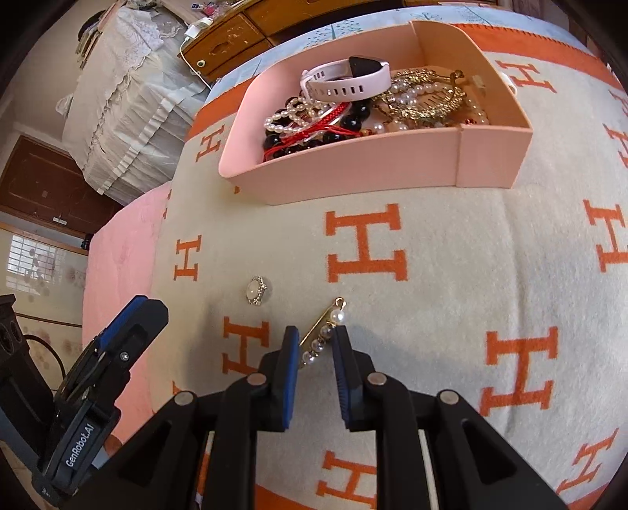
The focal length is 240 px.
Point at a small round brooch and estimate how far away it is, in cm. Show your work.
Location: (257, 289)
Edge pixels: (249, 304), (262, 277)
Apparent span = sqrt((262 - 249)^2 + (304 - 277)^2) = 30 px
Real span: about 2.1 cm
Depth = focal length * real span / apparent span = 240 * 2.1 / 30 = 16.8 cm
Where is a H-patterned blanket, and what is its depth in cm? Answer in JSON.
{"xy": [432, 298], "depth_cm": 11.0}
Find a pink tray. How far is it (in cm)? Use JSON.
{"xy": [353, 173], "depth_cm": 11.9}
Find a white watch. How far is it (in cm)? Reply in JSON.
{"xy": [345, 81], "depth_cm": 10.7}
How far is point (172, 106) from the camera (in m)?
0.737
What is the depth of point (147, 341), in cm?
10.5
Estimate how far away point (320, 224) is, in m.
0.148
